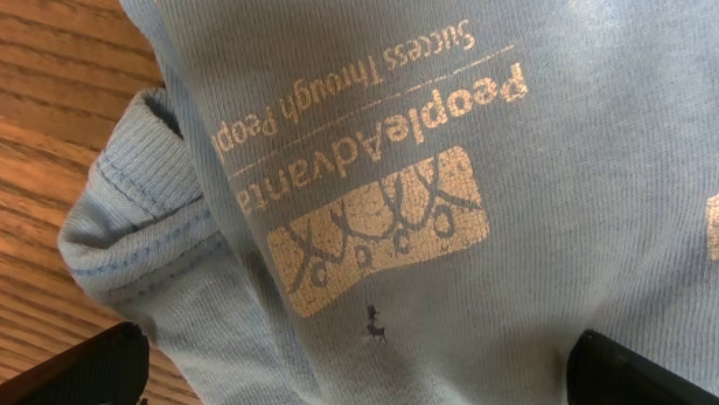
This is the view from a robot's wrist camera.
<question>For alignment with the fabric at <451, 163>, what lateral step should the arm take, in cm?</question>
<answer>1.8 cm to the right.</answer>
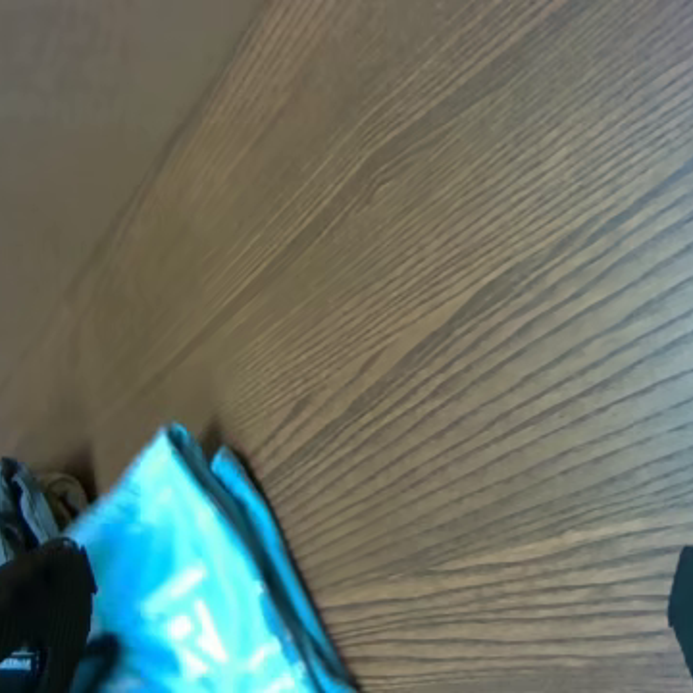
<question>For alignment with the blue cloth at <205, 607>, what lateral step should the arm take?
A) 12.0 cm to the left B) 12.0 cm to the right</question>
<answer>A) 12.0 cm to the left</answer>
